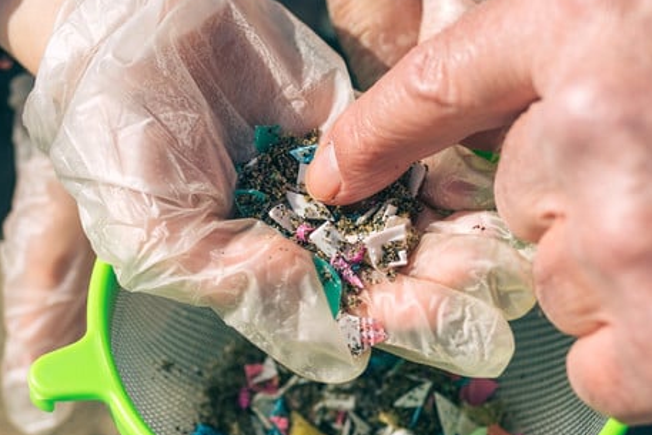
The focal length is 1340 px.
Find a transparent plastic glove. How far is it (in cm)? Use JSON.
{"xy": [186, 141], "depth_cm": 33.0}
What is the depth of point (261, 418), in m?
0.356
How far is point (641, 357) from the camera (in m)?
0.278
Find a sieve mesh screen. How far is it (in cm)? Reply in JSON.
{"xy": [200, 344], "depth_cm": 36.7}
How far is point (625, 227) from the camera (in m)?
0.270
